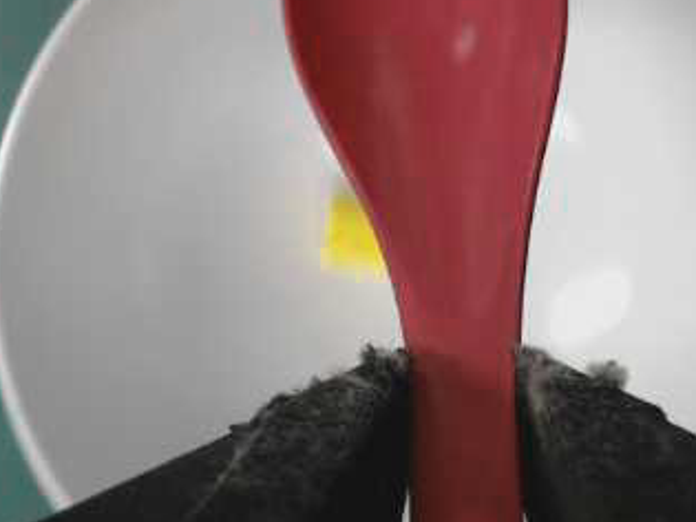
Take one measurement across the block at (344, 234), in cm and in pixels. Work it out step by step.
Physical size ~ 1.6 cm
Edge pixels: (332, 201), (358, 273)
Apparent size = sqrt((358 - 332)**2 + (273 - 201)**2) = 77 px
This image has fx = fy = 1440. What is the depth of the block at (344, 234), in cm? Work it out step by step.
Depth = focal length * physical size / apparent size = 1440 * 1.6 / 77 = 29.9 cm
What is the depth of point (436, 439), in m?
0.16
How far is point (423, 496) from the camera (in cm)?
15.9
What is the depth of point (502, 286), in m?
0.17
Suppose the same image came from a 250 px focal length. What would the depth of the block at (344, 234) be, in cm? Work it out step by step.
Depth = focal length * physical size / apparent size = 250 * 1.6 / 77 = 5.2 cm
